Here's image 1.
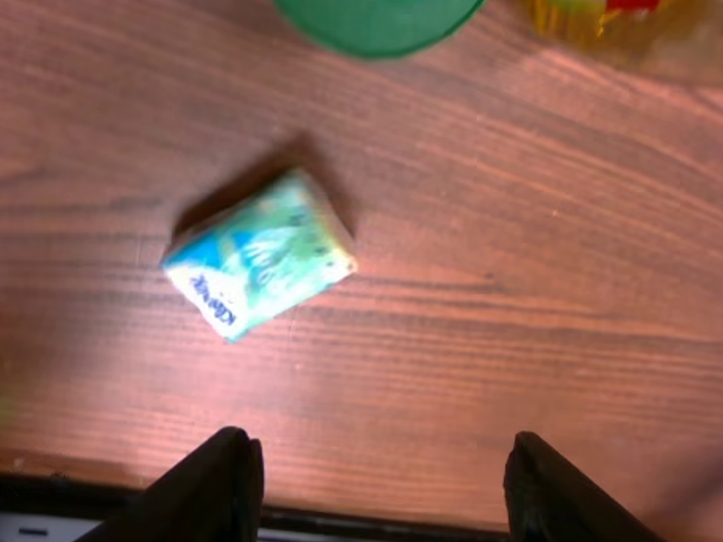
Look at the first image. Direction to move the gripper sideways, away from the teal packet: right.
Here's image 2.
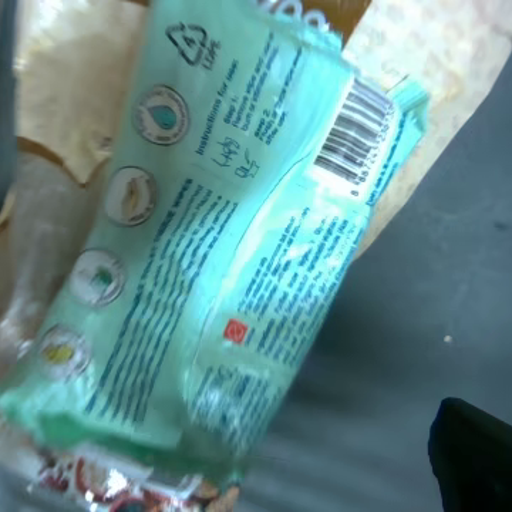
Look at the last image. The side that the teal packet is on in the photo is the left.
